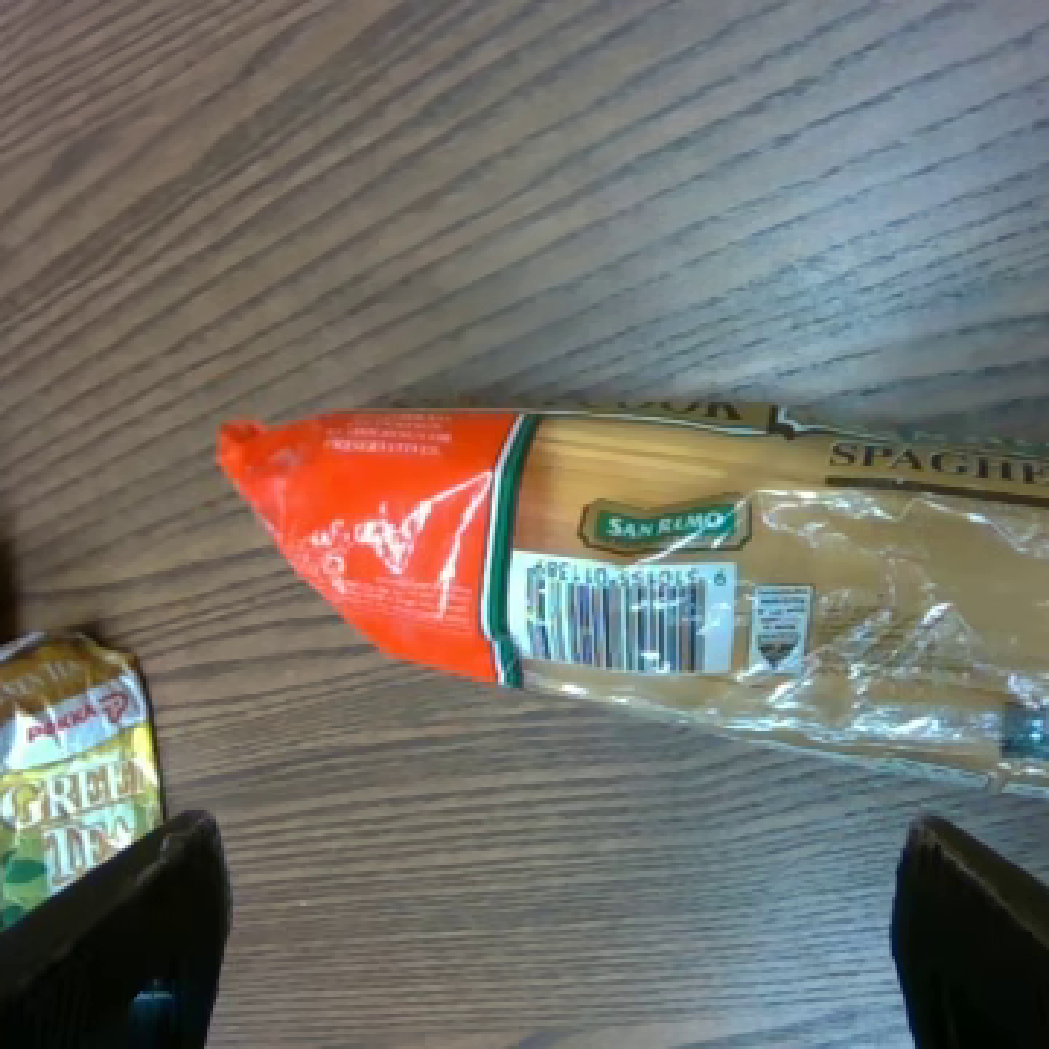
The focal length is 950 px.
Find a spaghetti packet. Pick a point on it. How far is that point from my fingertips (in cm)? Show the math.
Where the fingertips would meet: pixel (554, 867), depth ≈ 9.5 cm
Spaghetti packet: pixel (884, 645), depth ≈ 17.4 cm
Ahead = object depth - fingertip depth = 17.4 - 9.5 = 7.9 cm
Right of the fingertips ≈ 6.0 cm
Down from the fingertips ≈ -1.2 cm
Total distance = √(ahead² + right² + down²) = √(7.9² + 6.0² + (-1.2)²) = 10.0 cm
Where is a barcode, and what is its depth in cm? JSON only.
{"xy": [627, 613], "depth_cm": 18.1}
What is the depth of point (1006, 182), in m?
0.199
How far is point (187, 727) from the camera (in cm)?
29.0
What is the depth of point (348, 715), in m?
0.270
